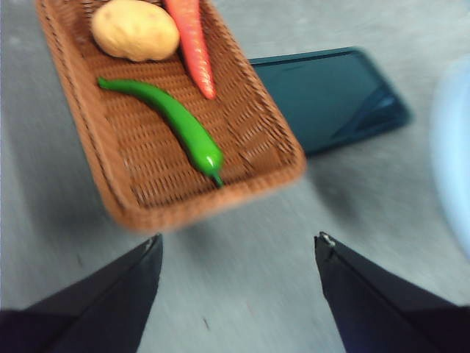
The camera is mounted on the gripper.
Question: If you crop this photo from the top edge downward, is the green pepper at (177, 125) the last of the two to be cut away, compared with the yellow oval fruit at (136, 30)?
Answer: yes

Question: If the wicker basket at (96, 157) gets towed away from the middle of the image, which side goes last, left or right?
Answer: right

